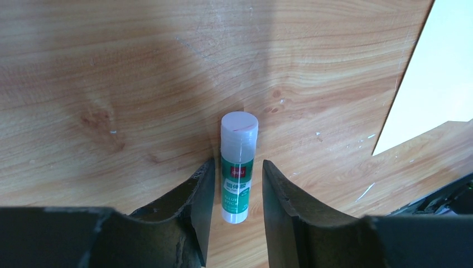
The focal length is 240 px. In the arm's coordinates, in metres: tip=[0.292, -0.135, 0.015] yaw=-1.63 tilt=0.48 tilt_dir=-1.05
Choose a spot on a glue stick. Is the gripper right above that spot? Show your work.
Glue stick: pixel (239, 135)
Spot straight below the gripper: (238, 164)
Error right in the picture ≈ -0.004 m
Error up in the picture ≈ 0.030 m
Picture right, in the arm's axes = (cos(yaw), sin(yaw)) = (cos(-1.63), sin(-1.63)) = (-0.059, -0.998)
Picture up, in the arm's axes = (-sin(yaw), cos(yaw)) = (0.998, -0.059)
Move = error right · picture right + error up · picture up = -0.004 · (-0.059, -0.998) + 0.030 · (0.998, -0.059) = (0.030, 0.002) m
New position = tip + move = (0.292, -0.135) + (0.030, 0.002) = (0.322, -0.133) m
Length of the move = √(0.030² + 0.002²) = 0.030 m
Lined up (within 0.02 m)? 0.030 ≥ 0.02, so no
